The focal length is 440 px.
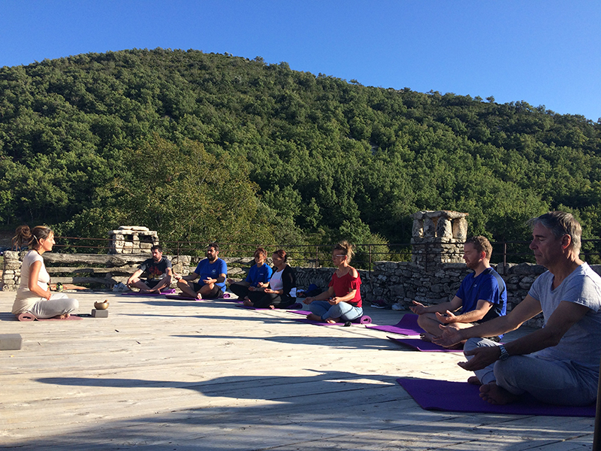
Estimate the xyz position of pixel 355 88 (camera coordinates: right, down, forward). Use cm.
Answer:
(683, -1696, 5425)

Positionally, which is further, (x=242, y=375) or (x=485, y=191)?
(x=485, y=191)

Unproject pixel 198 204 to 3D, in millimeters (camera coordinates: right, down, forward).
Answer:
(-5551, -1127, 23922)

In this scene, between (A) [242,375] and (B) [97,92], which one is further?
(B) [97,92]

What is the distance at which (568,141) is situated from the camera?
4019cm

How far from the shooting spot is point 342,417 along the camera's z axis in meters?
2.06

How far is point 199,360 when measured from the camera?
129 inches

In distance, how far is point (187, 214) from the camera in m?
23.9

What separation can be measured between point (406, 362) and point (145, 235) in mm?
9302

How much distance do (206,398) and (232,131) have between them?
1506 inches

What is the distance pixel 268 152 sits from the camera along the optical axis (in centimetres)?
3950

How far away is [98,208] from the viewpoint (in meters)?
27.2

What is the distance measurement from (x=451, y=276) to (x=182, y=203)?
1904 cm

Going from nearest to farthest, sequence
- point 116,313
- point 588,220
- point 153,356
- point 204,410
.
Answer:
point 204,410 < point 153,356 < point 116,313 < point 588,220

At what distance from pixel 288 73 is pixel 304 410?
60.5 metres

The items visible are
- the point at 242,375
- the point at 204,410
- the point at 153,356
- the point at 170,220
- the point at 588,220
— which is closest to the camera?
the point at 204,410

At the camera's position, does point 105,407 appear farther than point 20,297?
No

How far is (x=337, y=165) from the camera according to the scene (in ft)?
127

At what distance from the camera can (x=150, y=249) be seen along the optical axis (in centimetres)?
1105

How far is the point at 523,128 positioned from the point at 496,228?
1620cm

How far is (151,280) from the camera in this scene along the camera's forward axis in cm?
929

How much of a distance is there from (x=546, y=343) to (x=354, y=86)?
55856mm

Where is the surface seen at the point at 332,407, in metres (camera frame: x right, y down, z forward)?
(0.16, 0.92, 2.21)
